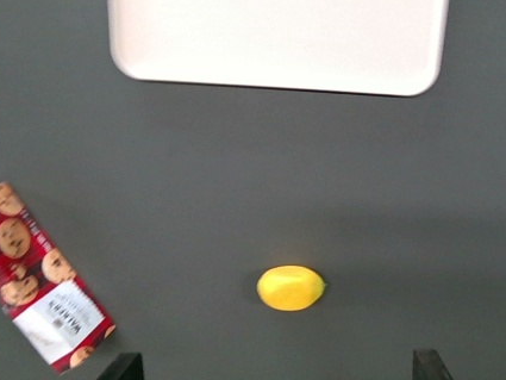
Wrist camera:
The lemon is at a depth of 0.580 meters.
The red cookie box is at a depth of 0.563 meters.
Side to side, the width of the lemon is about 0.057 meters.
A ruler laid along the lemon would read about 0.089 meters.
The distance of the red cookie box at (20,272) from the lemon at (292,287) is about 0.334 meters.
